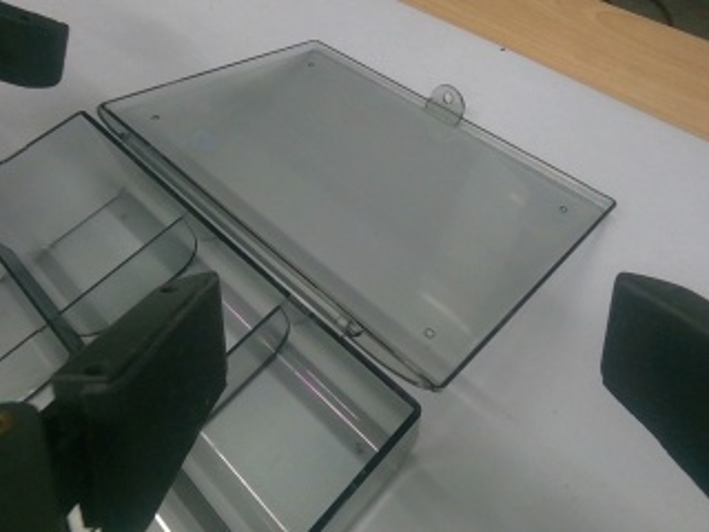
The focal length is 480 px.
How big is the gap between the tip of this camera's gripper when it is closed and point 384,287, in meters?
0.080

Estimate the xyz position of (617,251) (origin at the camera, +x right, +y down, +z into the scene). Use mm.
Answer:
(105, -6, 190)

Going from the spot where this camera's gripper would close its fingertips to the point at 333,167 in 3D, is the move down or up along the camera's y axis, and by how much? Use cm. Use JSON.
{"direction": "up", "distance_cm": 5.3}

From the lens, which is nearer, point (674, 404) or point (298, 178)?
point (674, 404)

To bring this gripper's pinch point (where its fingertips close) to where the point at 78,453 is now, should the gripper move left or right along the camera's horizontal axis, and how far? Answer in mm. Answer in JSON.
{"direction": "left", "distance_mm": 45}

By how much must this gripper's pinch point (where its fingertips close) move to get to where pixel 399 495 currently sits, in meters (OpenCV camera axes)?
(0.004, 0.067, 0.042)

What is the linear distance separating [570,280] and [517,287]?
2.1 centimetres

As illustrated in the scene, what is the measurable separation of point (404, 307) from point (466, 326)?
0.081 ft

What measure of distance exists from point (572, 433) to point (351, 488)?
0.279ft

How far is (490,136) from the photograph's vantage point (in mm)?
227

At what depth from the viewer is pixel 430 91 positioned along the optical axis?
24.7cm

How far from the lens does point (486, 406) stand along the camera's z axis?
0.165 meters

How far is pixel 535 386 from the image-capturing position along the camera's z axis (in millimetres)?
167

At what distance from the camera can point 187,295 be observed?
81 mm

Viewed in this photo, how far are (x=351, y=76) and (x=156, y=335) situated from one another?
22.2cm

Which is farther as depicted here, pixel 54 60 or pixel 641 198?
pixel 641 198

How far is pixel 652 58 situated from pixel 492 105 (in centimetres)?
11.4

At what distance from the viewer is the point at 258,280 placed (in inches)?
7.66

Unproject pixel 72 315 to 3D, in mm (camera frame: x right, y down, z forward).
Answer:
(-102, 18, 174)

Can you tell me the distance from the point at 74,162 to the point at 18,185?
22 millimetres

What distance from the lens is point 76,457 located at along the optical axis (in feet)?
0.195

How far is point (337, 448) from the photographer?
162mm

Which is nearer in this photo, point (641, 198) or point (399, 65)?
point (641, 198)

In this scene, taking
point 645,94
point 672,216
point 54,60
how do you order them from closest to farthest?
point 54,60, point 672,216, point 645,94

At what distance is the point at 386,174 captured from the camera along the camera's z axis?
0.728 feet

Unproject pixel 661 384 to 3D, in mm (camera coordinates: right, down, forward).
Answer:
(51, 20, 79)

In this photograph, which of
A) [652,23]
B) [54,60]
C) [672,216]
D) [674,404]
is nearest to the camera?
[674,404]
